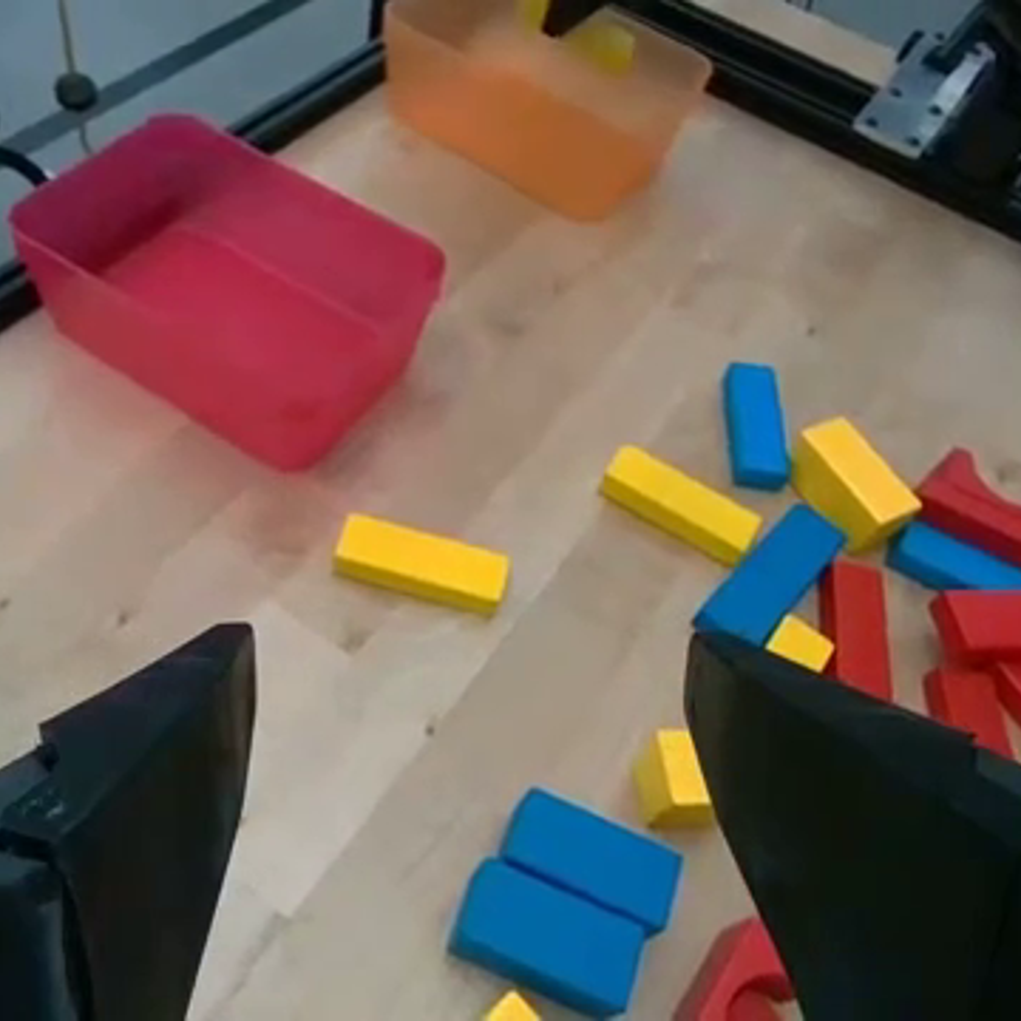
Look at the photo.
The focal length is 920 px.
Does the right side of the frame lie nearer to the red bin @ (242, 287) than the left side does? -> No
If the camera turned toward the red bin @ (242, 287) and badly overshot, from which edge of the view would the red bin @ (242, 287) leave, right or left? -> Right
